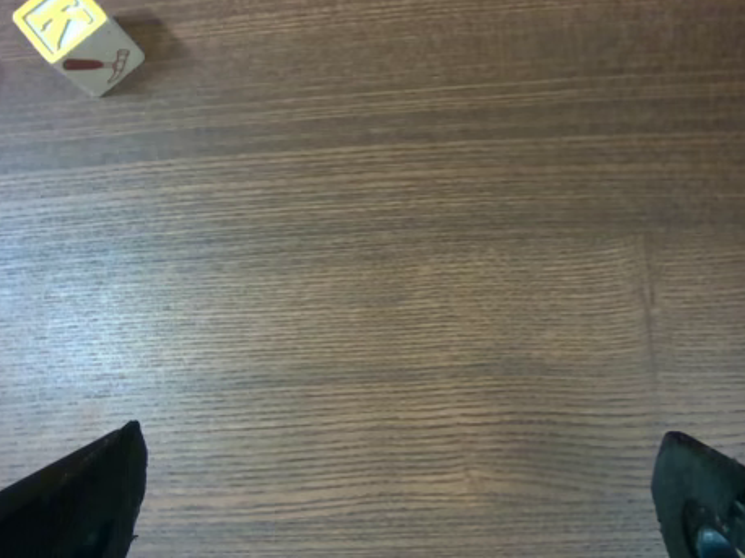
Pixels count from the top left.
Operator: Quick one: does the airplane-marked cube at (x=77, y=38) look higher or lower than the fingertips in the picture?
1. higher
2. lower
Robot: 1
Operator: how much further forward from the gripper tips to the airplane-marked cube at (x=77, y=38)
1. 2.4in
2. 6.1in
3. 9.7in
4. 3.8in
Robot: 2
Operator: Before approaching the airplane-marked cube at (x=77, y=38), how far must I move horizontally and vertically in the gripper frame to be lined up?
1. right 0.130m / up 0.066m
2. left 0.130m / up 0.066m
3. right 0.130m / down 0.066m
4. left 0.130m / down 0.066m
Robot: 2
